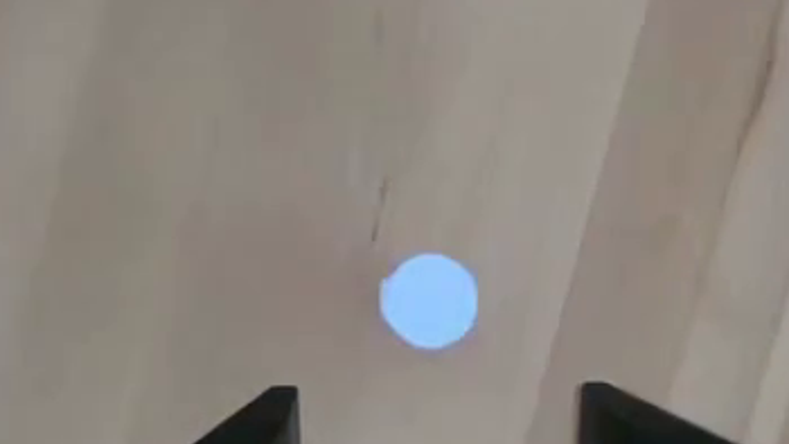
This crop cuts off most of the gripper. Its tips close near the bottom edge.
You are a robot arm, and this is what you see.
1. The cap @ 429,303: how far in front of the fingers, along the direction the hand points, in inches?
4 inches.
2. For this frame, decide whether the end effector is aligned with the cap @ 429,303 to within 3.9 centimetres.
Yes.
